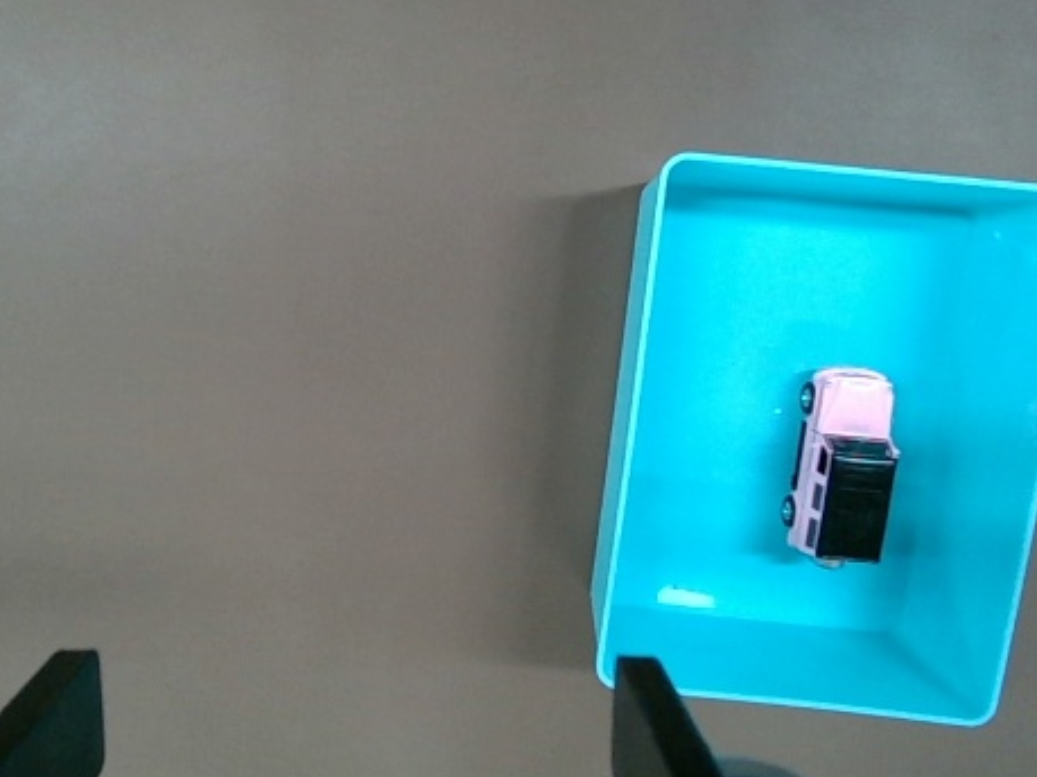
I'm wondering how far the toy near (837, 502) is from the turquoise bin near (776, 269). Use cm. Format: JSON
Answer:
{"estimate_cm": 15.2}
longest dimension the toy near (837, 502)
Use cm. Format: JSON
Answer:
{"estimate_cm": 12.6}
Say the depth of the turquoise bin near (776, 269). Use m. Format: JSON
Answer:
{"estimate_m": 0.567}
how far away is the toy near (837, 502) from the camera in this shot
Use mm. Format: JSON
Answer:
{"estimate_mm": 542}
